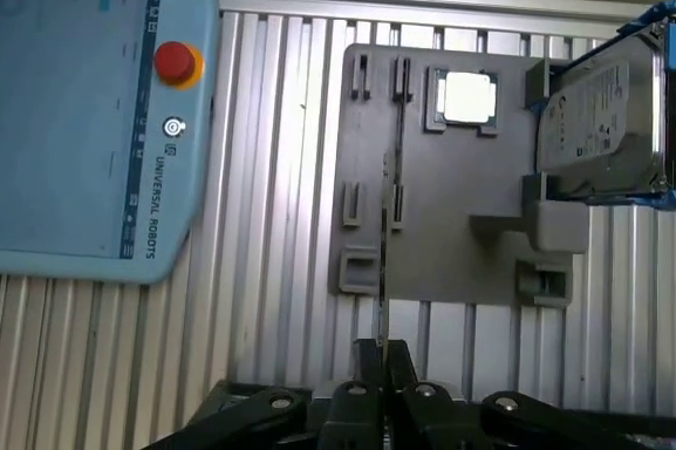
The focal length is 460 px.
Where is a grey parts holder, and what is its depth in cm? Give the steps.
Pixel: (439, 128)
Opposite edges: (454, 301), (472, 53)
Apparent span = sqrt((472 - 454)^2 + (301 - 53)^2) = 249 px
Real span: about 21.6 cm
Distance from the camera = focal length * real span / apparent span = 460 * 21.6 / 249 = 39.9 cm
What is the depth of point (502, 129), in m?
0.397
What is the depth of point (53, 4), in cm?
37.6
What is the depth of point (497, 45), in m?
0.416
